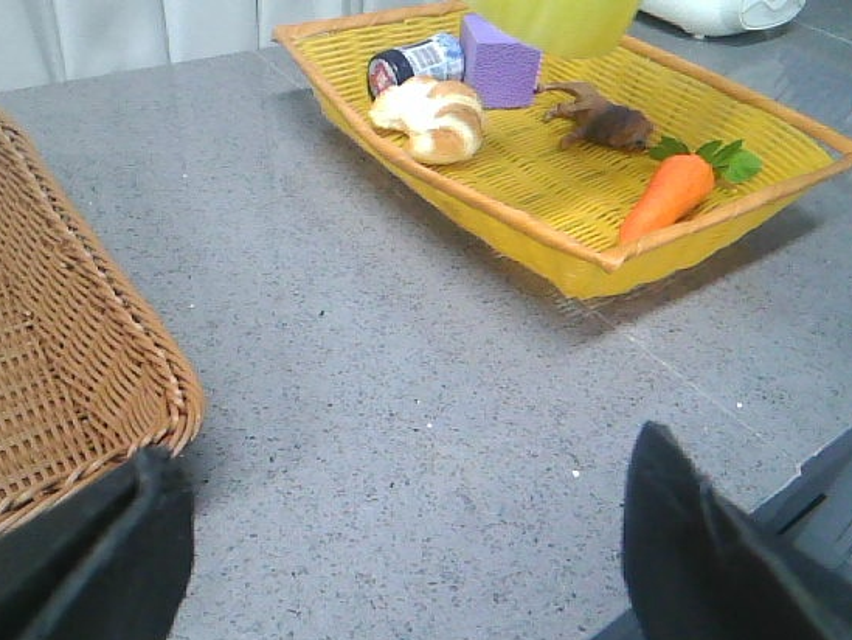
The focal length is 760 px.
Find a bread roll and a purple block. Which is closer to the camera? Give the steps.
Bread roll: at (443, 117), depth ≈ 58.4 cm
Purple block: at (500, 62), depth ≈ 65.8 cm
Comparison: 58.4 < 65.8
Closer to the camera: bread roll
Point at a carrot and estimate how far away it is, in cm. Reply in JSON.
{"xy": [683, 179], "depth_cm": 53.4}
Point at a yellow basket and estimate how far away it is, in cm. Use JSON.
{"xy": [548, 205], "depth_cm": 57.2}
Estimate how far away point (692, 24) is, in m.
0.89
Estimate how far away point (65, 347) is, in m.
0.39
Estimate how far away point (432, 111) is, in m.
0.59
